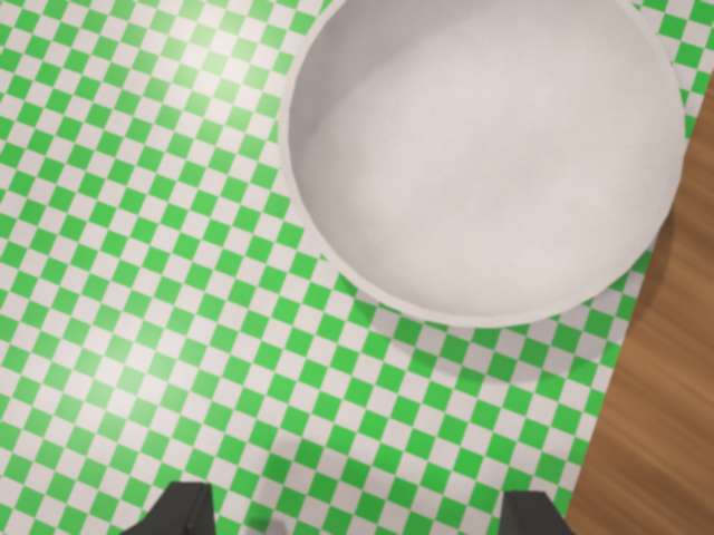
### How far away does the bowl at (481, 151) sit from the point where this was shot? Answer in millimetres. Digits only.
167

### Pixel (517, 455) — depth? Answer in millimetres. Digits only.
159

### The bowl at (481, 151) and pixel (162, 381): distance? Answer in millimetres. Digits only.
136

